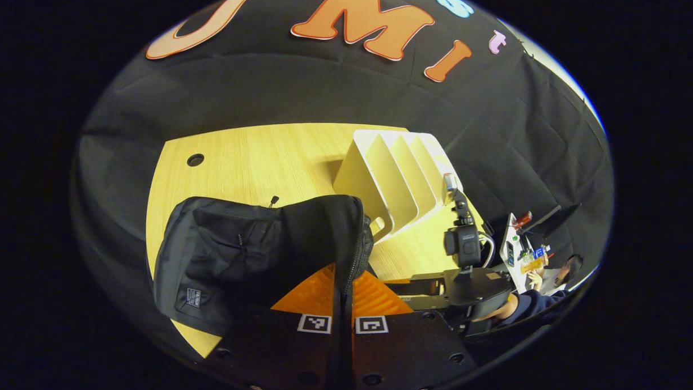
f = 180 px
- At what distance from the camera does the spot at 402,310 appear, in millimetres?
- 75 millimetres
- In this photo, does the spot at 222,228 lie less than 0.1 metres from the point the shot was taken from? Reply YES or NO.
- NO
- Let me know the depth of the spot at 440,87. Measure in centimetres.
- 59.9 centimetres
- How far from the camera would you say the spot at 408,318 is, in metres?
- 0.061 metres
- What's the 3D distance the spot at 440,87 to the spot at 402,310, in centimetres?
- 90.2 centimetres
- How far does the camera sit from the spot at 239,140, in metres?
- 0.485 metres
